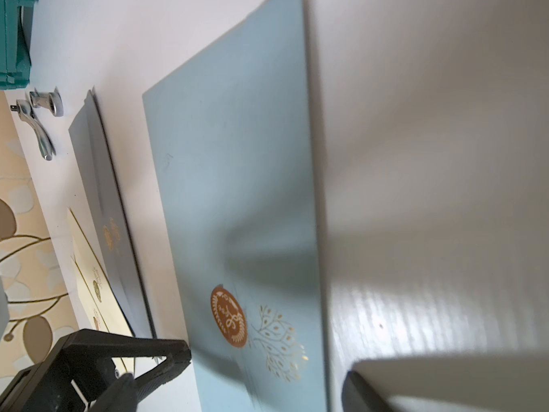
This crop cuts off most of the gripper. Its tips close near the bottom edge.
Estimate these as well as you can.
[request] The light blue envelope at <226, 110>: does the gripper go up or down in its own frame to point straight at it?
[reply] up
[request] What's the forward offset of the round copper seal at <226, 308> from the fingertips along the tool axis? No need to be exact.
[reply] 2 in
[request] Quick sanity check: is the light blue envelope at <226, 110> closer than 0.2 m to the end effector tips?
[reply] yes
